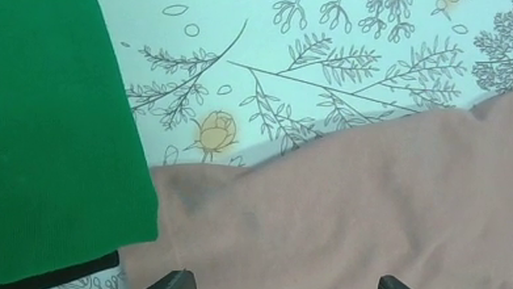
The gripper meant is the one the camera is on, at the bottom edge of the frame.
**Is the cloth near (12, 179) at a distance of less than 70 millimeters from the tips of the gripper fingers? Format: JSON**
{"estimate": false}

